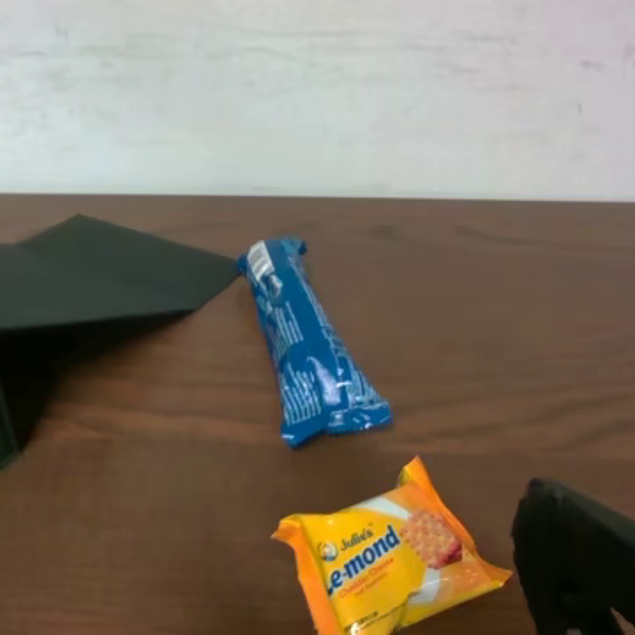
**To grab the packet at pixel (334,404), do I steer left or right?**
right

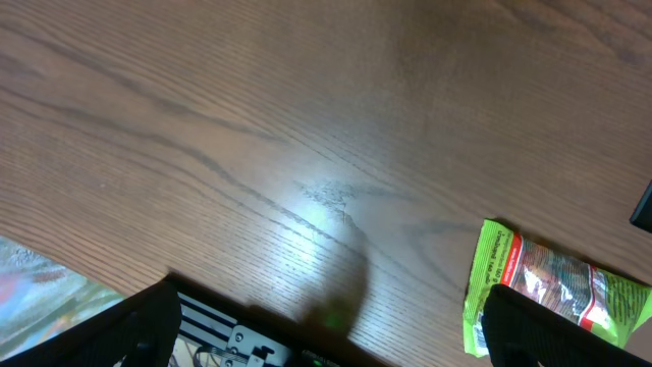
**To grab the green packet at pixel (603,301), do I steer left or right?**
right

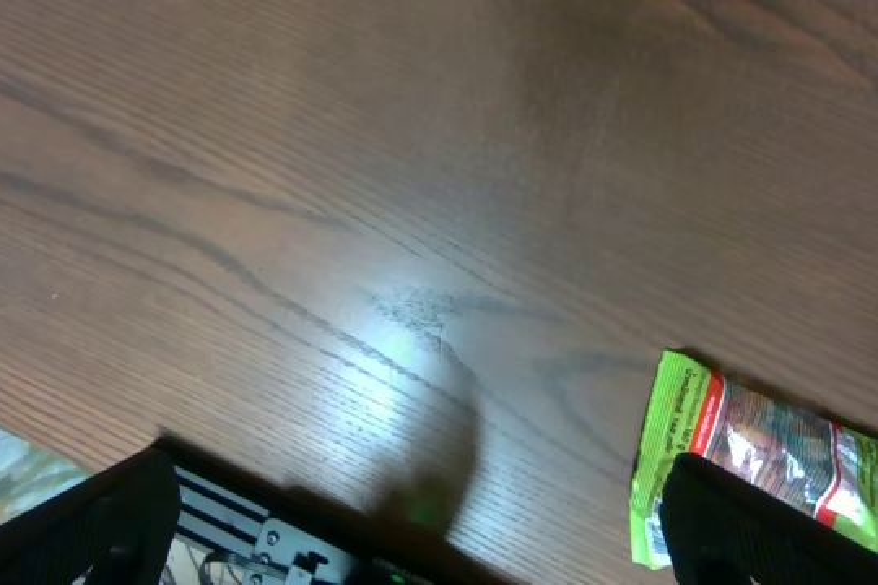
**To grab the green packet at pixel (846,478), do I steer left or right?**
right

